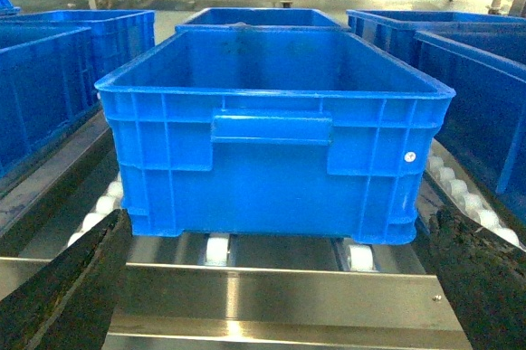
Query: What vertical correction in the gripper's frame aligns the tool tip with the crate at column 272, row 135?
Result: down by 3.2 inches
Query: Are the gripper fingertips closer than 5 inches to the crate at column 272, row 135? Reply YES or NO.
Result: NO
